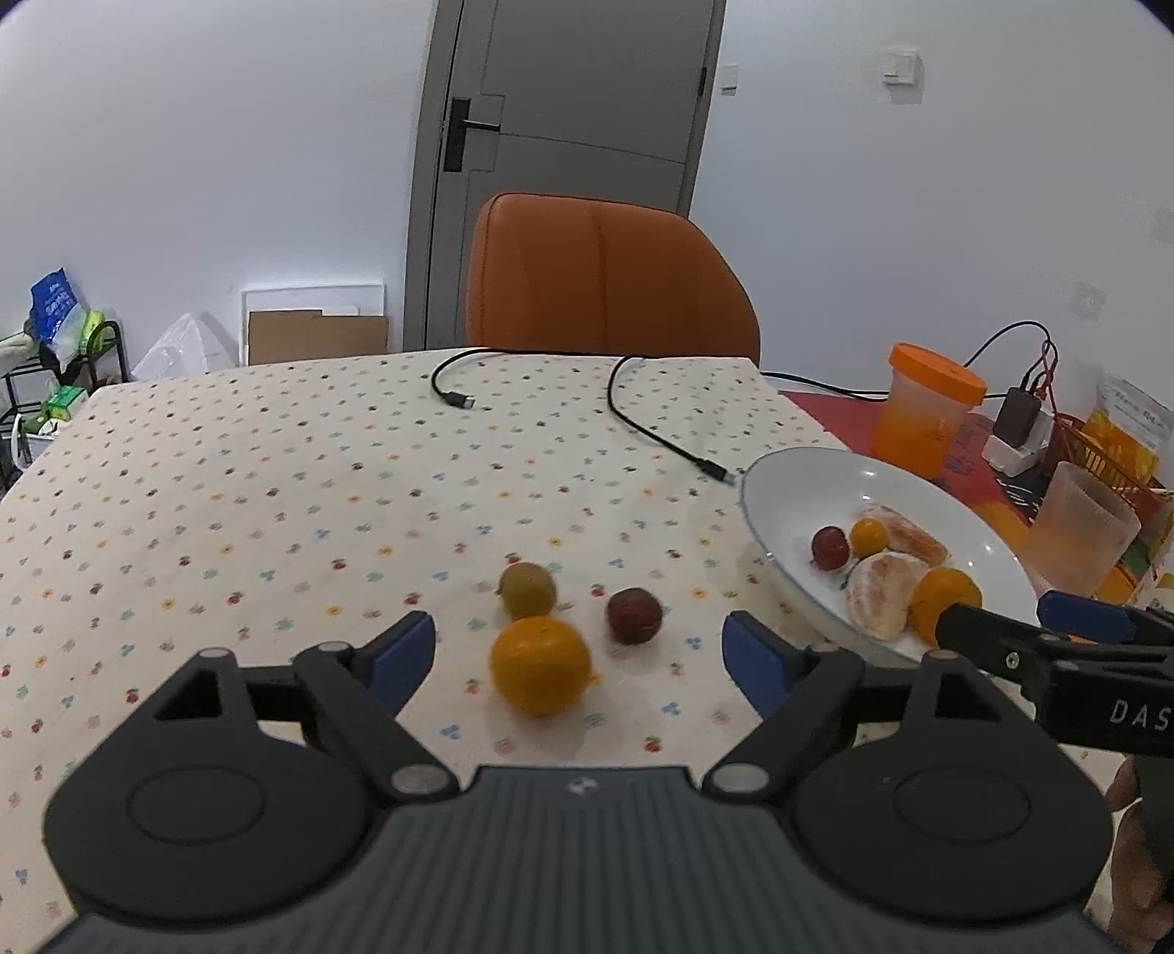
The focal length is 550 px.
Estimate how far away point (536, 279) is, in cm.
58.0
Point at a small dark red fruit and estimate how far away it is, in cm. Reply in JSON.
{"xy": [829, 544], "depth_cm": 28.0}
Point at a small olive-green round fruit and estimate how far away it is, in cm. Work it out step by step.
Position in the image: (527, 591)
Edge pixels: (498, 594), (555, 585)
Span in pixels = sqrt((555 - 498)^2 + (594 - 585)^2) = 58 px
Real span: about 2.4 cm
Distance = focal length * real span / span in pixels = 550 * 2.4 / 58 = 22.8 cm
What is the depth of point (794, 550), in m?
0.296
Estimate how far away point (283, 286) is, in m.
1.368
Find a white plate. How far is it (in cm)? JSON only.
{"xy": [797, 492], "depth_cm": 32.4}
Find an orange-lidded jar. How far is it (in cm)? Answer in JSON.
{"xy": [935, 392], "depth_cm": 38.9}
